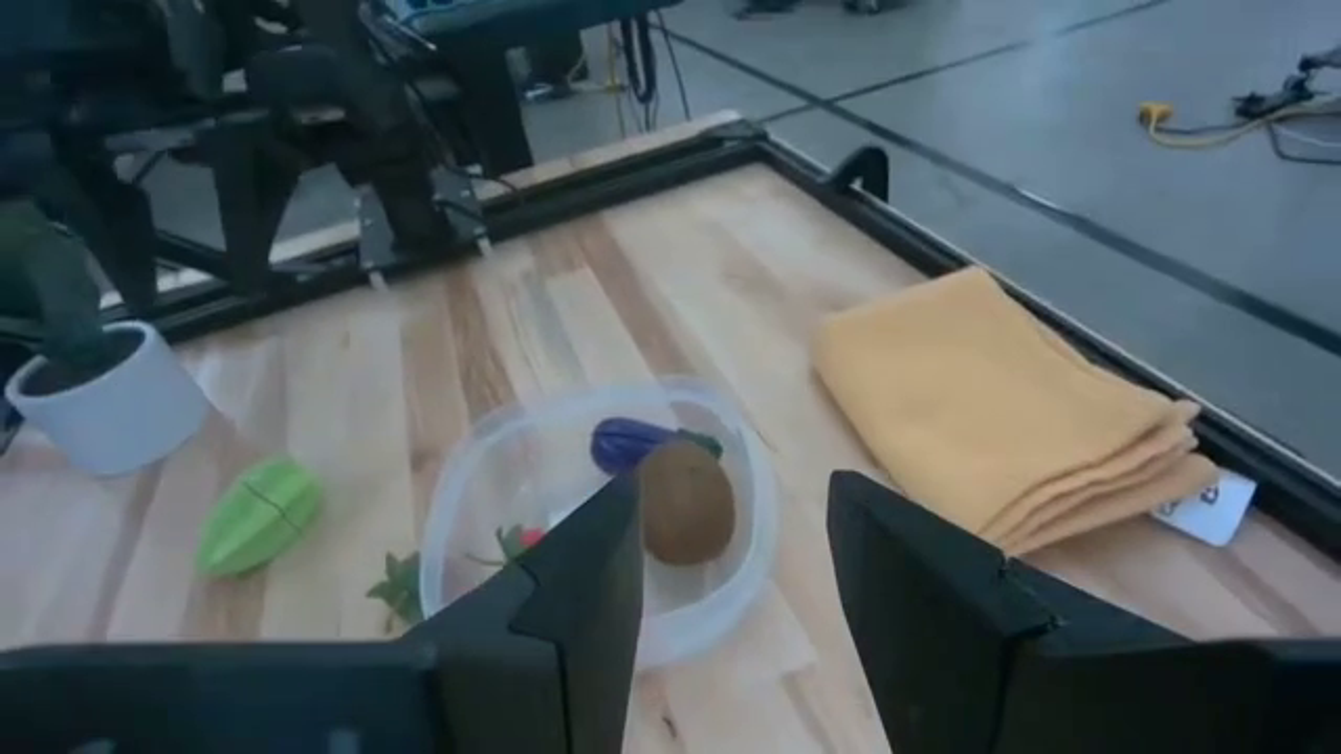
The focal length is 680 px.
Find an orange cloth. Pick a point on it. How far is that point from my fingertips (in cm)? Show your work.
Where the fingertips would meet: at (740, 498), depth ≈ 10.9 cm
Orange cloth: at (1021, 440), depth ≈ 34.5 cm
Forward = object depth - fingertip depth = 34.5 - 10.9 = 23.6 cm
Right of the fingertips ≈ 16.6 cm
Down from the fingertips ≈ 1.1 cm
Total distance = sqrt(forward^2 + right^2 + down^2) = sqrt(23.6^2 + 16.6^2 + 1.1^2) = 28.9 cm
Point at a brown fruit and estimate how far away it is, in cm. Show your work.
Position in the image: (686, 495)
Edges: (681, 441), (693, 564)
Apparent size = sqrt((693 - 681)^2 + (564 - 441)^2) = 124 px
Physical size ≈ 6.2 cm
Depth = focal length * physical size / apparent size = 680 * 6.2 / 124 = 34.0 cm
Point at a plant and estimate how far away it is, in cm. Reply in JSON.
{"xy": [49, 290], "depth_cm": 42.6}
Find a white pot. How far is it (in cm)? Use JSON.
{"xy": [122, 417], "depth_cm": 47.5}
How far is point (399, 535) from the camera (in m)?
0.406
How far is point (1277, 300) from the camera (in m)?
1.760
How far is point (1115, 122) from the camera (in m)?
2.715
